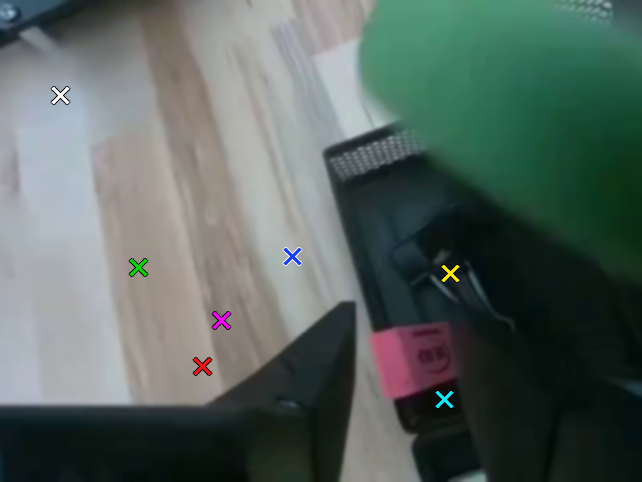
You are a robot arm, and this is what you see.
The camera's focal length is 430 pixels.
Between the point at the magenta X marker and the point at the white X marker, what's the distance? 17.4 cm
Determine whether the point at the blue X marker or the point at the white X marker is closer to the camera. The point at the blue X marker
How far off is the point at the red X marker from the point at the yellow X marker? 11.4 cm
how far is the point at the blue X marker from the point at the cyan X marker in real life 8.9 cm
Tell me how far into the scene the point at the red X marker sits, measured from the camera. 19.5 cm
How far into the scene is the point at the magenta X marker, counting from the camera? 19.8 cm
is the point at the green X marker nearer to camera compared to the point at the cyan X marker No
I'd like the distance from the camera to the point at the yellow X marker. 16.4 cm
